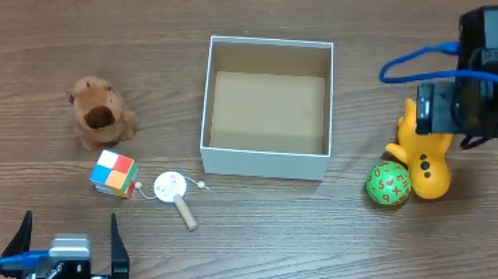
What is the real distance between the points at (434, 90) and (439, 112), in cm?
2.8
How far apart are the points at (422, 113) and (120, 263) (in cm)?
42.7
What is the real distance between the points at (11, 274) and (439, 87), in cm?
56.6
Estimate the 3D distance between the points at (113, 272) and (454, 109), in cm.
45.9
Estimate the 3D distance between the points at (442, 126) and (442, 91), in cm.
4.4
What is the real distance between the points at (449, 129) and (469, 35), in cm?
13.6
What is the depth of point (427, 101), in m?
0.801
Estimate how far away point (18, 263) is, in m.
0.684
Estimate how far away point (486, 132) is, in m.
0.772
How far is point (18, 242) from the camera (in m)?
0.704
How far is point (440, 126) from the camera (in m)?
0.779
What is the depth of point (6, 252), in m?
0.690
